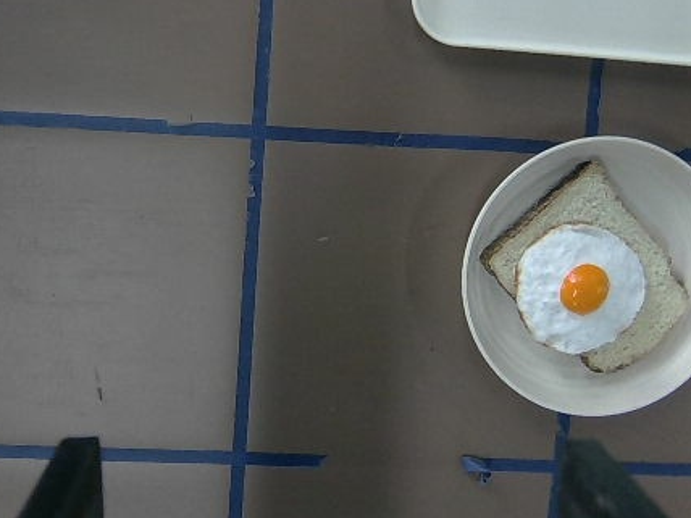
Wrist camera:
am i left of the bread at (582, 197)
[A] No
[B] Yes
B

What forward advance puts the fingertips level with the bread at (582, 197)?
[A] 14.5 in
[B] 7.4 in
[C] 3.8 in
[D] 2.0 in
A

